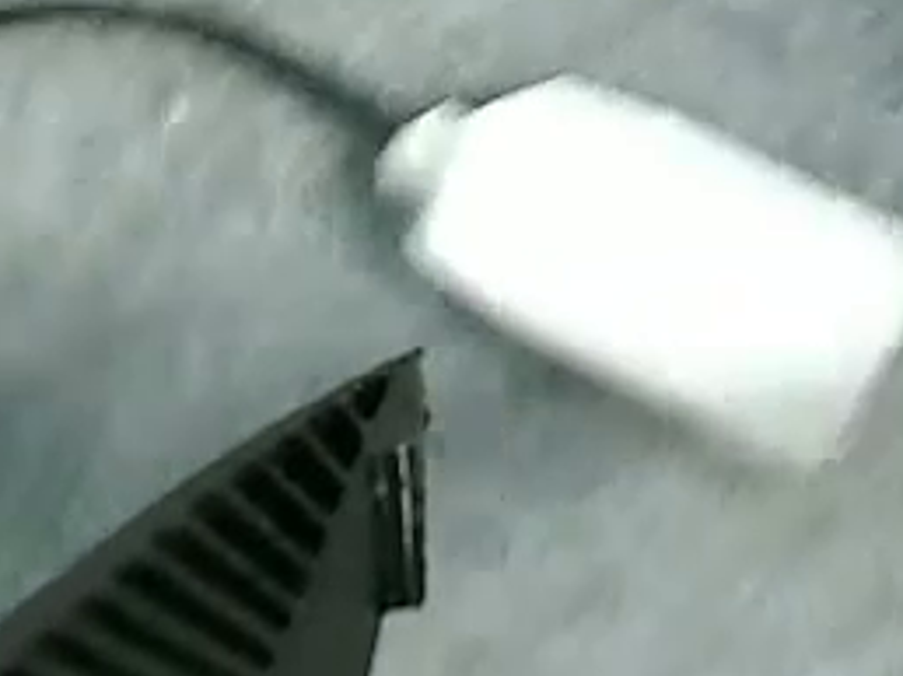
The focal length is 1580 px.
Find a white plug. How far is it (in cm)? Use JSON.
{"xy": [659, 257], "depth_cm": 17.0}
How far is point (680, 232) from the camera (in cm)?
17.0
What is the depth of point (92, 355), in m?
0.198
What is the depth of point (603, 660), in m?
0.189
